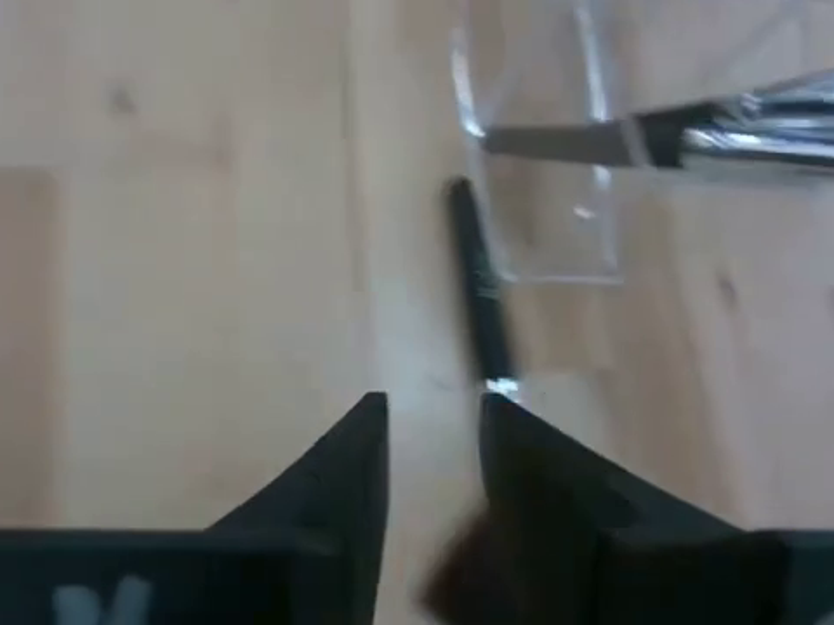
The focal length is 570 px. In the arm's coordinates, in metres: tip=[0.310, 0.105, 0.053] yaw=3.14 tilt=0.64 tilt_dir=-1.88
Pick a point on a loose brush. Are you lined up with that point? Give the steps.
Loose brush: pixel (475, 296)
Going straight down, the gripper lands at: (365, 429)
Gap right in the picture ≈ 0.039 m
Gap up in the picture ≈ 0.045 m
Picture right, in the arm's axes = (cos(yaw), sin(yaw)) = (cos(3.14), sin(3.14)) = (-1.000, 0.002)
Picture up, in the arm's axes = (-sin(yaw), cos(yaw)) = (-0.002, -1.000)
Move = gap right * picture right + gap up * picture up = 0.039 * (-1.000, 0.002) + 0.045 * (-0.002, -1.000) = (-0.039, -0.045) m
Target = tip + move = (0.310, 0.105) + (-0.039, -0.045) = (0.271, 0.060) m
Length of the move = sqrt((-0.039)^2 + (-0.045)^2) = 0.060 m
Lined up (within 0.02 m)? 0.060 >= 0.02, so no
